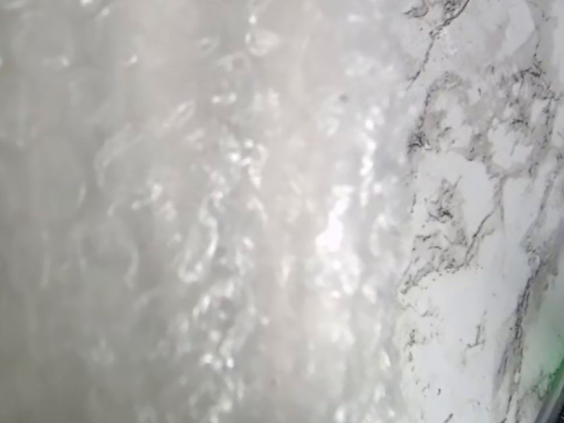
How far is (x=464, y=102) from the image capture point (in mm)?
296

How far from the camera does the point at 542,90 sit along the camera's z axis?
361 millimetres

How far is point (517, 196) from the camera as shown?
1.088 feet

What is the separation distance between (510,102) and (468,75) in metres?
0.044

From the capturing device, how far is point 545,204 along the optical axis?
0.356 metres

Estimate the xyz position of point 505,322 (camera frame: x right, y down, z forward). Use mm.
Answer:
(105, 49, 316)

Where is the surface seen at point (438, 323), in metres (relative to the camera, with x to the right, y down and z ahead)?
(0.063, 0.044, 0.269)

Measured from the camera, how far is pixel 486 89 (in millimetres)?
313

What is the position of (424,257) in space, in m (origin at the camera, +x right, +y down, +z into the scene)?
(0.058, 0.017, 0.264)

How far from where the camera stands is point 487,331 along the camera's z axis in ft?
0.989

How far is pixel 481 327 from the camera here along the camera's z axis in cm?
29.8

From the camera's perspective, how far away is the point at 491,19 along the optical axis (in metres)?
0.322

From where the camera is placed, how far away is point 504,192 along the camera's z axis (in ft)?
1.052
